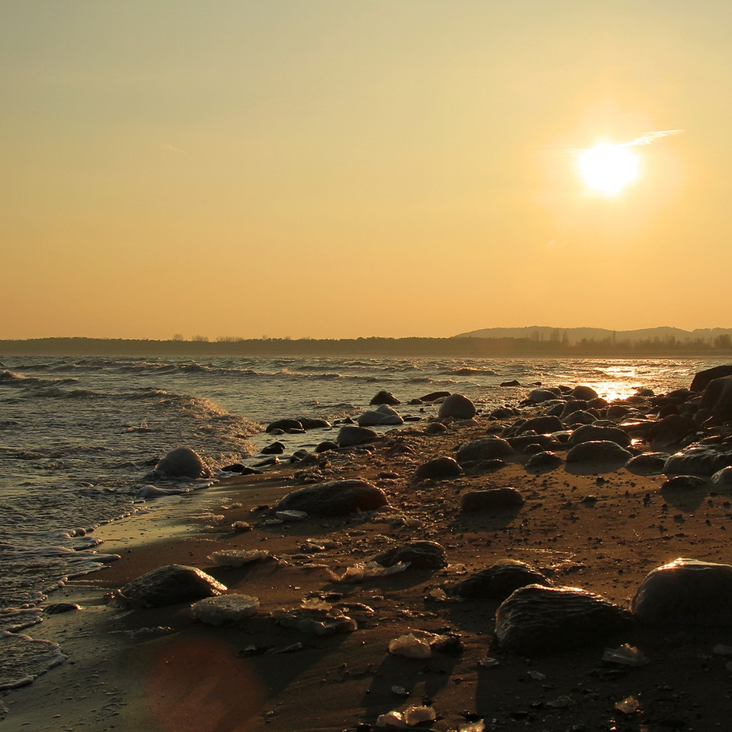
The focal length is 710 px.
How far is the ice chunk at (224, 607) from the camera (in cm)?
383.2
